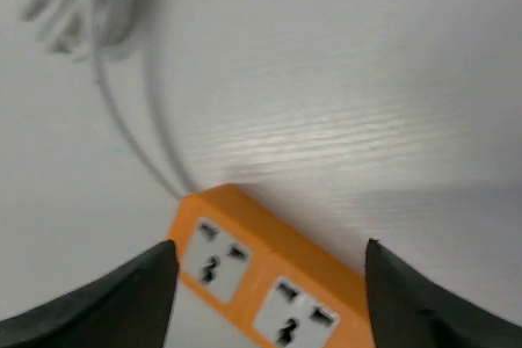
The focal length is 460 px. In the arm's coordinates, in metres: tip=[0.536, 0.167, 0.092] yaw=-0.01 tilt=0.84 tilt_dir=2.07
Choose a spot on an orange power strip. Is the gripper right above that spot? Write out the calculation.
Orange power strip: pixel (297, 302)
Spot straight below the gripper: (354, 212)
Offset right in the image ≈ -0.015 m
Offset up in the image ≈ -0.037 m
Image right, in the arm's axes = (cos(yaw), sin(yaw)) = (cos(-0.01), sin(-0.01)) = (1.000, -0.010)
Image up, in the arm's axes = (-sin(yaw), cos(yaw)) = (0.010, 1.000)
Move = offset right × image right + offset up × image up = -0.015 × (1.000, -0.010) + (-0.037) × (0.010, 1.000) = (-0.015, -0.037) m
New position = tip + move = (0.536, 0.167) + (-0.015, -0.037) = (0.521, 0.130) m
Distance to move = √((-0.015)² + (-0.037)²) = 0.040 m
Lined up (within 0.02 m)? 0.040 ≥ 0.02, so no
